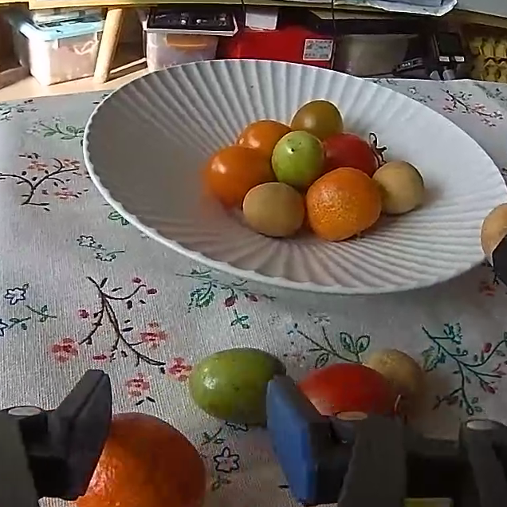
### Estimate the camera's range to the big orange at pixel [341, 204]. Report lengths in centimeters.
25.7 cm

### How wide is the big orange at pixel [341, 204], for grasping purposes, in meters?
0.036 m

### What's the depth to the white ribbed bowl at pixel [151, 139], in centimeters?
29.5 cm

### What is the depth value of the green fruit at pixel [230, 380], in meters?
0.195 m

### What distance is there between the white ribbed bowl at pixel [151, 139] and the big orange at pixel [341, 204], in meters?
0.101 m

